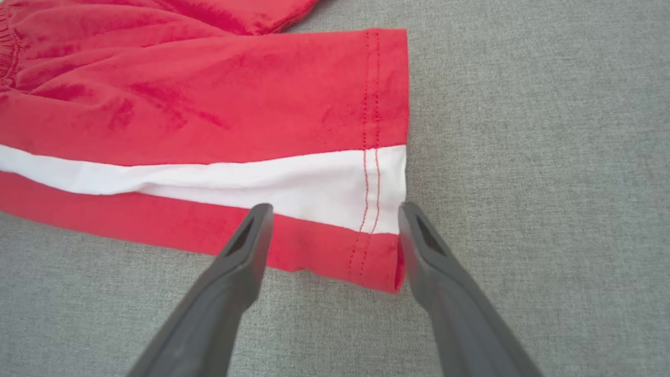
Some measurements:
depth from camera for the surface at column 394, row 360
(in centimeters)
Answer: The camera is 13.1 centimeters from the surface at column 394, row 360.
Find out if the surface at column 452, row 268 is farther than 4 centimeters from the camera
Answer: yes
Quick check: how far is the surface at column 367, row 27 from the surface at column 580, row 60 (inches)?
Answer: Around 4.6 inches, point to point.
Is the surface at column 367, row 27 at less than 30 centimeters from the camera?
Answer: yes
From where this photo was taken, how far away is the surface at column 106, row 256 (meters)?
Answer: Close to 0.175 meters.
